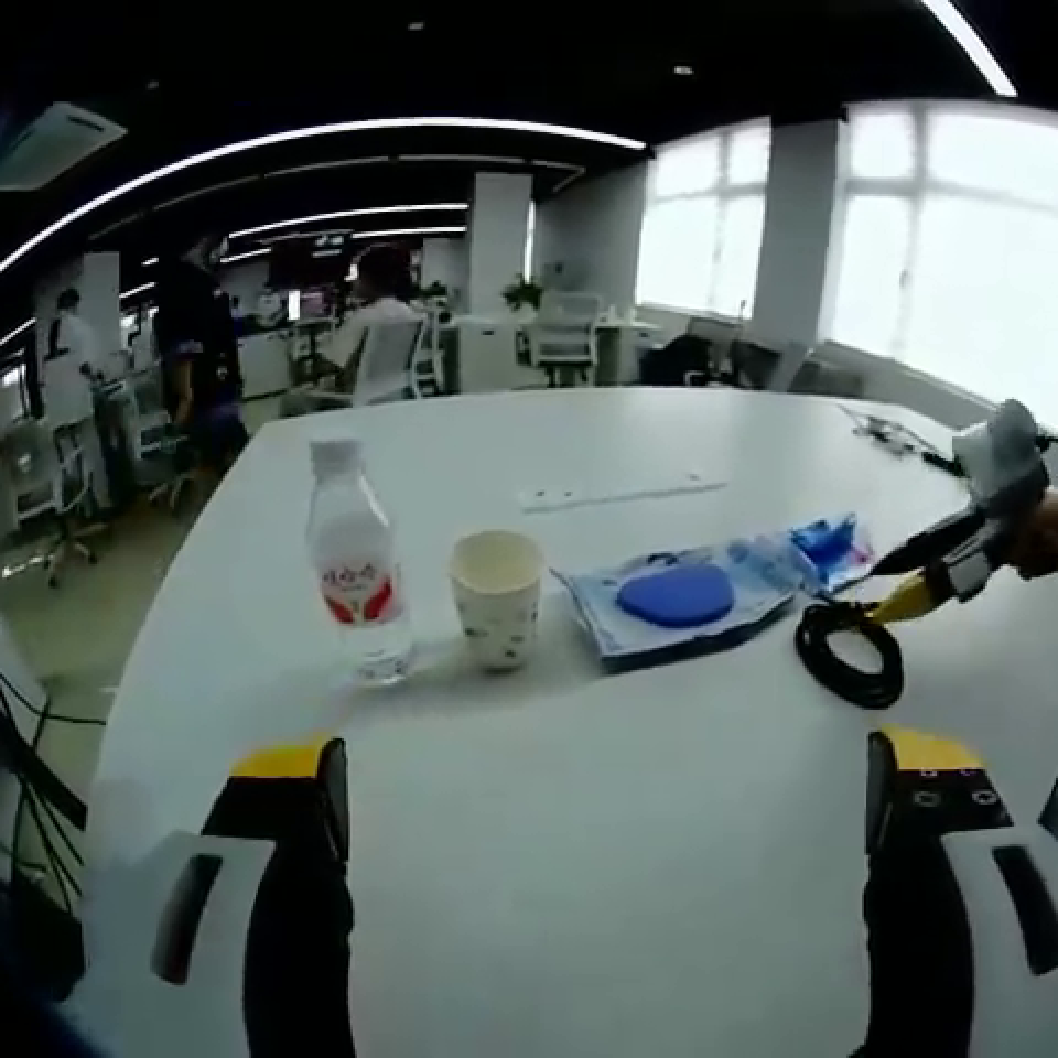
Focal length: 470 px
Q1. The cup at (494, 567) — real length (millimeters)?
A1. Roughly 99mm.

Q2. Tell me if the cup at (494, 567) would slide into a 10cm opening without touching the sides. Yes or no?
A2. Yes.

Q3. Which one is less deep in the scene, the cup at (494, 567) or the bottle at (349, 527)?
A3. I'd say the bottle.

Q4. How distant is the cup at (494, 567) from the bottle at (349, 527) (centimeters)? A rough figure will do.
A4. Estimated: 12cm.

